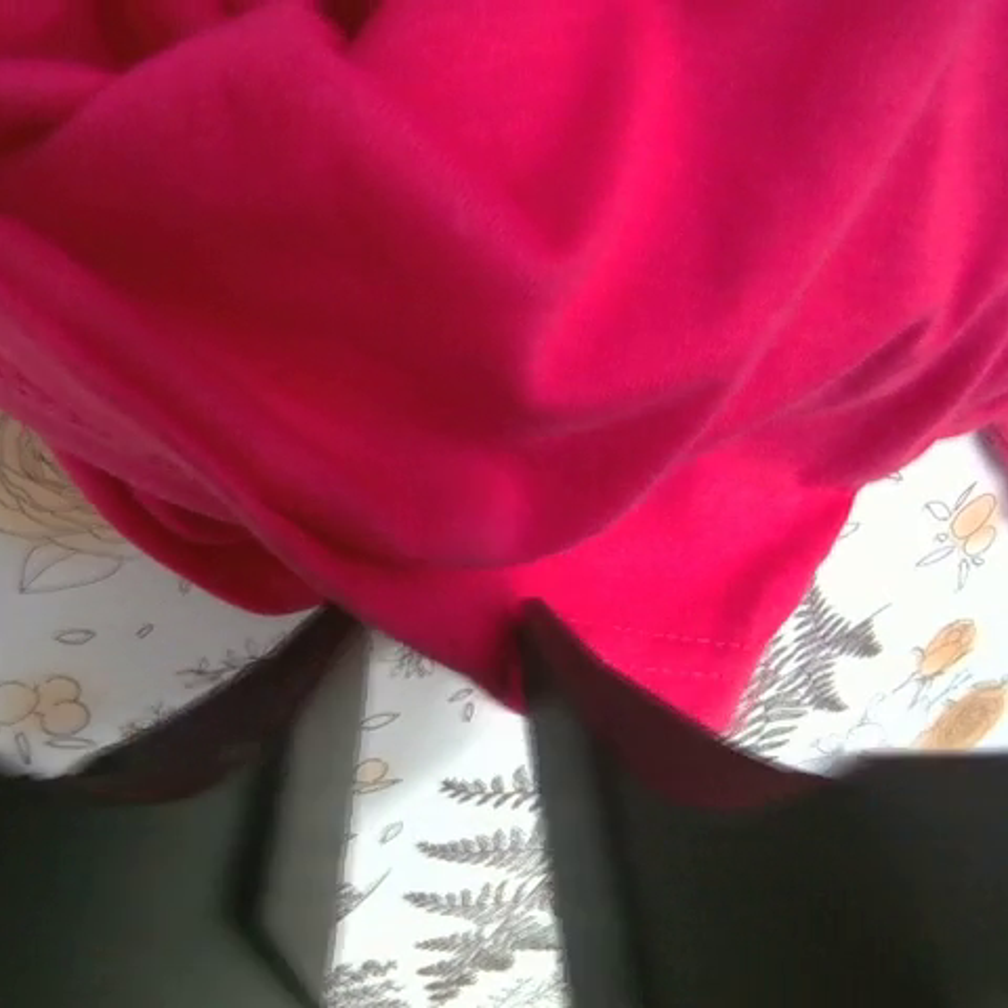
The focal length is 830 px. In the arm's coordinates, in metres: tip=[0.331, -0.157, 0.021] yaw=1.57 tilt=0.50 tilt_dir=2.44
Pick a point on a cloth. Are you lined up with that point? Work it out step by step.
Cloth: pixel (427, 316)
Going straight down, the gripper lands at: (437, 611)
Gap right in the image: about -0.014 m
Gap up in the image: about 0.065 m
Image right, in the arm's axes = (cos(yaw), sin(yaw)) = (cos(1.57), sin(1.57)) = (0.001, 1.000)
Image up, in the arm's axes = (-sin(yaw), cos(yaw)) = (-1.000, 0.001)
Move = gap right * image right + gap up * image up = -0.014 * (0.001, 1.000) + 0.065 * (-1.000, 0.001) = (-0.065, -0.014) m
Target = tip + move = (0.331, -0.157) + (-0.065, -0.014) = (0.266, -0.171) m
Distance to move = sqrt((-0.065)^2 + (-0.014)^2) = 0.066 m
Lined up (within 0.02 m)? 0.066 >= 0.02, so no
